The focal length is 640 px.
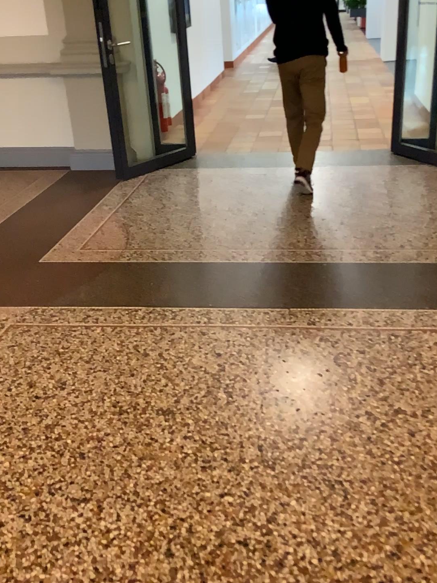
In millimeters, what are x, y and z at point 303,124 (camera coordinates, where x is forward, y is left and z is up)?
(4575, -614, 1207)

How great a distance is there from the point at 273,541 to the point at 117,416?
0.80 m

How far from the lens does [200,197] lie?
4666 millimetres

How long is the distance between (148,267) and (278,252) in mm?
751

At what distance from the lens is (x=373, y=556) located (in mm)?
1783

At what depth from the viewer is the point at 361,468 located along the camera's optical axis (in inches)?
82.1

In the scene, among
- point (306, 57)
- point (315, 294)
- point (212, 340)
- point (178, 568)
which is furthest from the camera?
point (306, 57)

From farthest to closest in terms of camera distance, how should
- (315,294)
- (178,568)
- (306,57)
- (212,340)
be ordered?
(306,57) → (315,294) → (212,340) → (178,568)

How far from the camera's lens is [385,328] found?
9.39ft

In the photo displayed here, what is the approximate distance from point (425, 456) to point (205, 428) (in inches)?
29.4

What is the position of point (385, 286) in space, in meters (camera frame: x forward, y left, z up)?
(3.24, -0.85, 0.03)

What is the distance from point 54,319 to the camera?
10.3ft

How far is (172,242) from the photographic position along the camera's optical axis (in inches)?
155

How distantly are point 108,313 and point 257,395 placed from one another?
1003 mm

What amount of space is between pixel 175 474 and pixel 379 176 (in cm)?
340

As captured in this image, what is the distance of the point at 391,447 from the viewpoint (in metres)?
2.16

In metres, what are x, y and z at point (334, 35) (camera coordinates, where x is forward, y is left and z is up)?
(4.49, -0.83, 1.83)

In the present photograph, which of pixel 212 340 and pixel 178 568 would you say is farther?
pixel 212 340

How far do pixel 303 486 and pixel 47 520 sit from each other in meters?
0.77

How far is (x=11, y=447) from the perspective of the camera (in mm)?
2295

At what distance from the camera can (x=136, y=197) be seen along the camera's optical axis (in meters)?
4.76

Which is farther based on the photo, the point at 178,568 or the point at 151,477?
the point at 151,477
